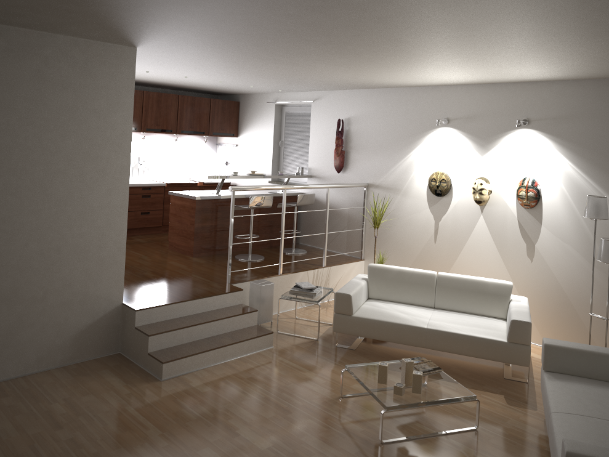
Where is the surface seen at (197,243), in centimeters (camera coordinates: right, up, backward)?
(-139, -19, -714)

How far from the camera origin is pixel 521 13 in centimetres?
288

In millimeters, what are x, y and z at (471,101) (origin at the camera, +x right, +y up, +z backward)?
(1968, 1487, -6204)

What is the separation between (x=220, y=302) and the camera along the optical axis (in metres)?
5.61

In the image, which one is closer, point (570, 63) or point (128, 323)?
point (570, 63)

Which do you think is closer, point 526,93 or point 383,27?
point 383,27

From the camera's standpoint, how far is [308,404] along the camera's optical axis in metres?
4.43

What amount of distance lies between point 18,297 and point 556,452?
3956mm

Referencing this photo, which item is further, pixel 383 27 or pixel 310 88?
pixel 310 88

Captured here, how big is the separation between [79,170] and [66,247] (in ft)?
2.16

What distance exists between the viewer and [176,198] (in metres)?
7.35

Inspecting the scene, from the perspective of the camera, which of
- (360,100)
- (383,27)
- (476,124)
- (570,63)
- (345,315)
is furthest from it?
(360,100)

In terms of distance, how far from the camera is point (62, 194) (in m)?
4.55

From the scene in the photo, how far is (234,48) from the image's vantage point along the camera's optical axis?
4.52 m

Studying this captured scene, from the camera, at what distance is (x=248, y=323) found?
5.58 m

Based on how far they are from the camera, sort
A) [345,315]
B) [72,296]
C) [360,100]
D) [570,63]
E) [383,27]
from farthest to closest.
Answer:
[360,100] → [345,315] → [72,296] → [570,63] → [383,27]

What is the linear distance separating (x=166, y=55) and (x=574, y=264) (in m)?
4.61

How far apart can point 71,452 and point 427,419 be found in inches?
96.9

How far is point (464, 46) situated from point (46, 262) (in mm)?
3788

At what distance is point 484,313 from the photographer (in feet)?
18.1

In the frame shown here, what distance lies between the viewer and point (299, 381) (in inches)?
189

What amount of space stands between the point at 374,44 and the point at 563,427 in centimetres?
283

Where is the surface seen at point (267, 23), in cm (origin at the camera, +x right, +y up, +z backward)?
(-25, 137, -347)
